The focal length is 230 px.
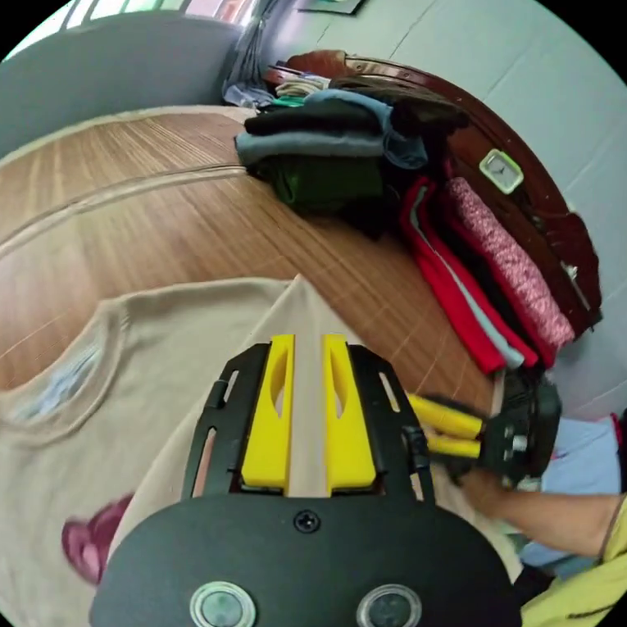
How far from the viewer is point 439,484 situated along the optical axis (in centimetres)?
24.5

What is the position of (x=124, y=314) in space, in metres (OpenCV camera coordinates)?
(-0.212, -0.005, 0.208)

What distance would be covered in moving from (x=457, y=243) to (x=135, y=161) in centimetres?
89.6

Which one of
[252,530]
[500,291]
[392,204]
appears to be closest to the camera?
[252,530]

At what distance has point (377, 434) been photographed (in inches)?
2.76

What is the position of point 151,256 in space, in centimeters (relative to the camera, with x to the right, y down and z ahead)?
(-23.3, -8.9, 28.4)

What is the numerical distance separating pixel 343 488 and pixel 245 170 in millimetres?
673

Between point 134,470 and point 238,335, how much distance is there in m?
0.190

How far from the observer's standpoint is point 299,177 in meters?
0.460

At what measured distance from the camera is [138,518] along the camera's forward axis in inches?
4.40

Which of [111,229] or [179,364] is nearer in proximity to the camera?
[179,364]

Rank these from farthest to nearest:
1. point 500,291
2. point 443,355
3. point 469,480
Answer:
point 500,291, point 443,355, point 469,480

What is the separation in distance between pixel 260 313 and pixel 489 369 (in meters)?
0.517

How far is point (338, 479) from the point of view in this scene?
5.7 cm

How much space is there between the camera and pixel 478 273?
1.842 ft

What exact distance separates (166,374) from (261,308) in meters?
0.148

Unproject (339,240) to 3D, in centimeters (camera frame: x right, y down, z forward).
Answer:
(5.9, -16.5, 51.2)

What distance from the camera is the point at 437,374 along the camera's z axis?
1.278ft

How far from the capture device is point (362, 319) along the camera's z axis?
0.384 meters

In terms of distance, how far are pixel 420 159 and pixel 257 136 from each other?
0.438 meters

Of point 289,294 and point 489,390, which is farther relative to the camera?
point 489,390

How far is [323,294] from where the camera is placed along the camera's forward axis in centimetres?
37.9

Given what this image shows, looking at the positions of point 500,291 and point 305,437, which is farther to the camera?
point 500,291
